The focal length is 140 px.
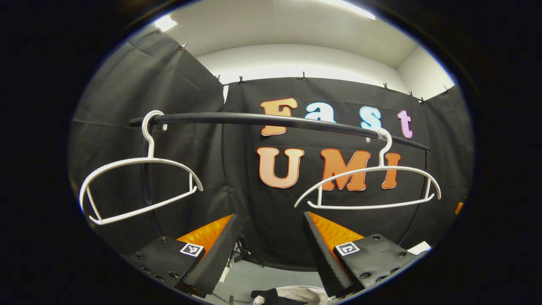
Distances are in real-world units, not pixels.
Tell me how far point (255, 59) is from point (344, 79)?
998 mm

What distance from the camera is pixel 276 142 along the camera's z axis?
35.76 inches

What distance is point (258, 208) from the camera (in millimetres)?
920

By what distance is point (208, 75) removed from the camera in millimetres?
877

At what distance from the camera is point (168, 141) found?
0.507m

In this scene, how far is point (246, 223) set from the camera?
0.915 m

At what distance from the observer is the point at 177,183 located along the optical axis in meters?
0.544

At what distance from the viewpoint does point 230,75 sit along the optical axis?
1.229 meters

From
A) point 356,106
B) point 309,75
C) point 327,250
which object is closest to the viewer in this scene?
point 327,250

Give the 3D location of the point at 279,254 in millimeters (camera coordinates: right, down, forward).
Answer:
(77, 993, 859)

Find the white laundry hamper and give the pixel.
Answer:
(302,290)

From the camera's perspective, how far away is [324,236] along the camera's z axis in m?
0.088

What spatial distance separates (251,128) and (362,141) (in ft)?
2.600

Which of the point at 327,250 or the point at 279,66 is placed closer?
the point at 327,250

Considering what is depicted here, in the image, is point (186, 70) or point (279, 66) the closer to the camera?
point (186, 70)

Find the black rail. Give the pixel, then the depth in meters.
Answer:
(271, 120), 0.194 meters

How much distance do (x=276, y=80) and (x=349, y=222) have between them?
4.788 ft

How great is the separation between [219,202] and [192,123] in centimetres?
79.4

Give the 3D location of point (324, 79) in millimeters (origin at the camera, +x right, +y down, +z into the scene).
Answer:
(471, -733, 940)
